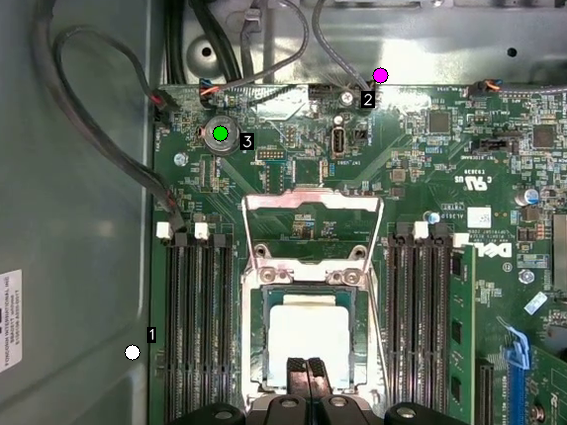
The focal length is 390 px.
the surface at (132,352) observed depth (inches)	8.2
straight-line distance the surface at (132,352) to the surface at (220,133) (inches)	5.0
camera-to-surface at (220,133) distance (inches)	8.6
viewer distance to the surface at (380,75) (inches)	9.2
